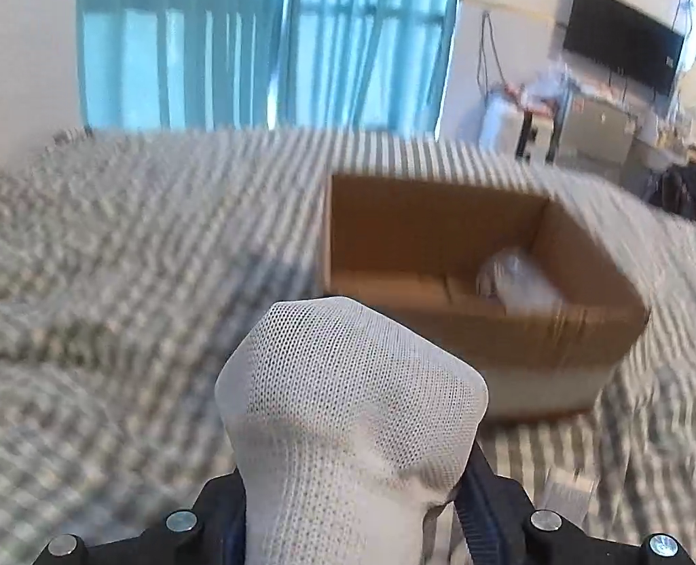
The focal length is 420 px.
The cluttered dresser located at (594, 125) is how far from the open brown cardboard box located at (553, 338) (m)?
Estimated: 1.964 meters.

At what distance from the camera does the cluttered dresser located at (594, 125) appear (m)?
Looks like 1.665 meters.

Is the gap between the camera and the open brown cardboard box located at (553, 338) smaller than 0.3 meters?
yes

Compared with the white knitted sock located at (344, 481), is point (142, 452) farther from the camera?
yes

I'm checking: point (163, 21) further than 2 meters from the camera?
no

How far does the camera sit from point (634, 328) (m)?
0.225 meters from the camera.

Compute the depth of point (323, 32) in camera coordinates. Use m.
Somewhere near 2.022 meters.

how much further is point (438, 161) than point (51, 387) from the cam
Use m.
0.383 meters, approximately.

